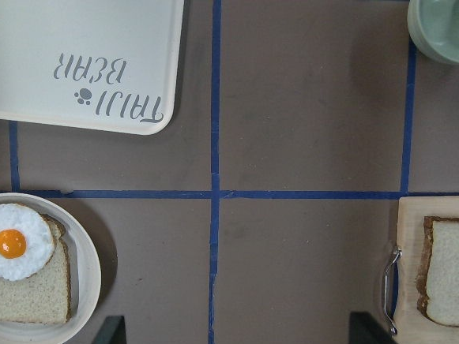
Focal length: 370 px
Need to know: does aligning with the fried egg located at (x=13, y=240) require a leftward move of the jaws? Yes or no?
yes
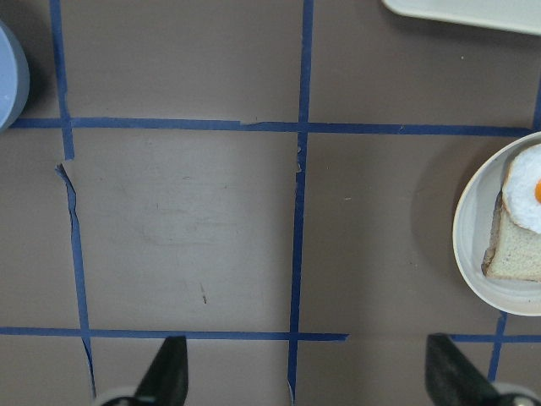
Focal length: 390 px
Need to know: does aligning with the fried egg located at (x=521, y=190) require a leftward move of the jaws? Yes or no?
no
